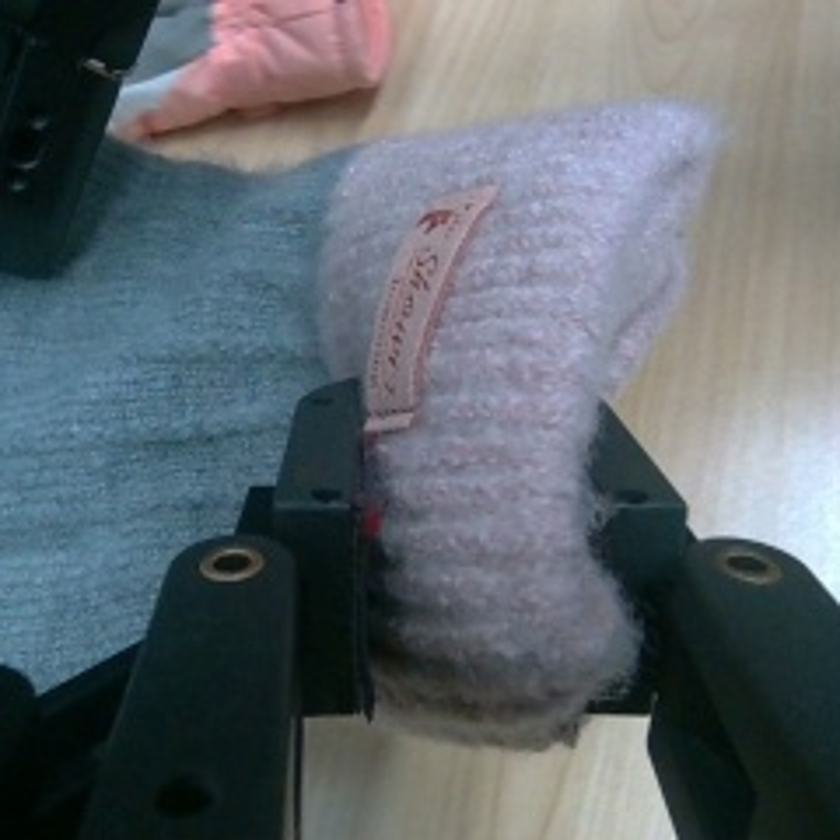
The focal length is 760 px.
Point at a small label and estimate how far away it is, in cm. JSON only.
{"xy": [418, 288], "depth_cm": 9.0}
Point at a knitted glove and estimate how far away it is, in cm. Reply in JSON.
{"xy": [246, 57], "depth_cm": 29.6}
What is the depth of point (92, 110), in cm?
9.7
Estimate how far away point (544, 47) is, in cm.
30.7
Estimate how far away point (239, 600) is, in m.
0.064
